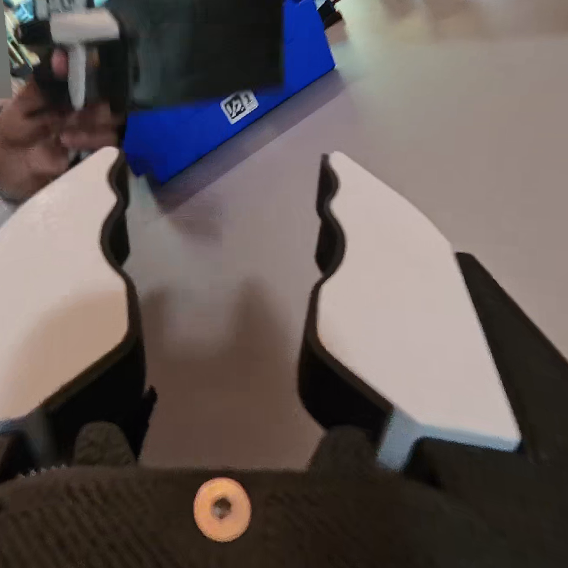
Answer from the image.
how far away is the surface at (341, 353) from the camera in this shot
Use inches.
3.1 in
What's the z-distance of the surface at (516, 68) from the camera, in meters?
0.366 m
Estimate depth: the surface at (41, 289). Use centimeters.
7.9 cm
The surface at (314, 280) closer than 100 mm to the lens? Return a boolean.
false
